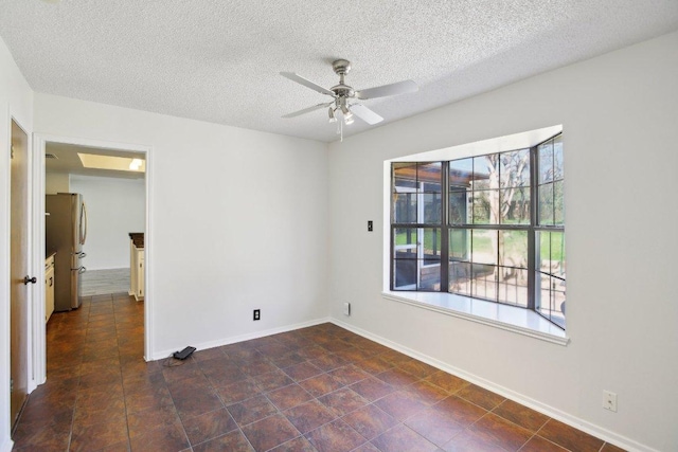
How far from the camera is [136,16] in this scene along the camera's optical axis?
172 cm

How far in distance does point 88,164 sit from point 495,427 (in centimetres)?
692

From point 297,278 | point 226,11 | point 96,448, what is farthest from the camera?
point 297,278

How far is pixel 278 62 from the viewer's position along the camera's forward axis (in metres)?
2.20

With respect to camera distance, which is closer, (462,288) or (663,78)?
(663,78)

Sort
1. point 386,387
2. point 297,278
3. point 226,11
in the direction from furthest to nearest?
point 297,278
point 386,387
point 226,11

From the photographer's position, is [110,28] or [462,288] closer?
[110,28]

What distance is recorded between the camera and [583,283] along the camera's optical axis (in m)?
2.16

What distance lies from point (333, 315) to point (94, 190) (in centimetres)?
774

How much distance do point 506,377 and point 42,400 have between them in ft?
11.5

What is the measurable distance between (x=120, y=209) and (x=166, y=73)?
7.96 meters

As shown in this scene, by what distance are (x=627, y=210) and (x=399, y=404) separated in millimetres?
1958

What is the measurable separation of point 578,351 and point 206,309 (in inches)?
130

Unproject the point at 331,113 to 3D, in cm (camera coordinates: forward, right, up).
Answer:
(222, -5, 75)

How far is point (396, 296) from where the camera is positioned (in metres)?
3.51

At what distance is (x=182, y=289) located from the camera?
11.2 ft

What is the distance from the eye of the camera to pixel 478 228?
330 cm

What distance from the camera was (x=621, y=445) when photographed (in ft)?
6.47

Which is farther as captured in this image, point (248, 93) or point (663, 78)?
point (248, 93)

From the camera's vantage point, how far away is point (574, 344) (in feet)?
7.17

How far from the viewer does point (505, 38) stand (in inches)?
74.9

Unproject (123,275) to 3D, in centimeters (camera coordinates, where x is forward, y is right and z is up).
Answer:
(791, -513, -119)

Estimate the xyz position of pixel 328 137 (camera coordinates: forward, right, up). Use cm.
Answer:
(417, -13, 112)
